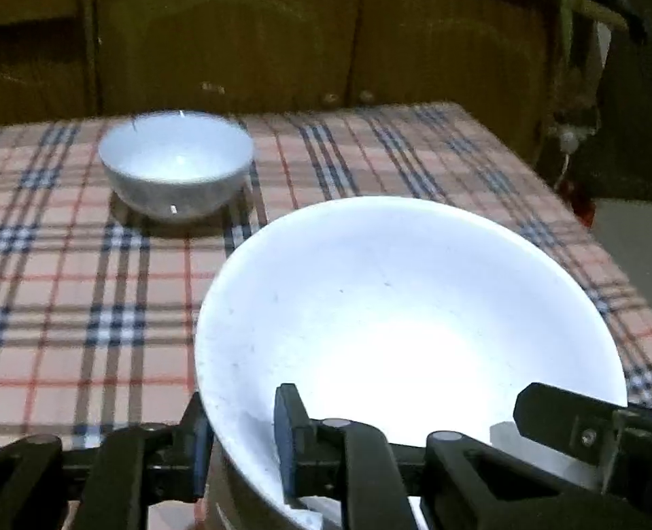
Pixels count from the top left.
Along the viewing direction, how far away is the spot at (120, 515)?
(A) 4 cm (B) 6 cm
-> (B) 6 cm
Please estimate how far the spot at (524, 435) lies from the spot at (107, 142).
(A) 16 cm (B) 35 cm (C) 77 cm
-> (B) 35 cm
I'm checking: the spot at (84, 77) further than 140 cm from the camera?
(A) No (B) Yes
-> (A) No
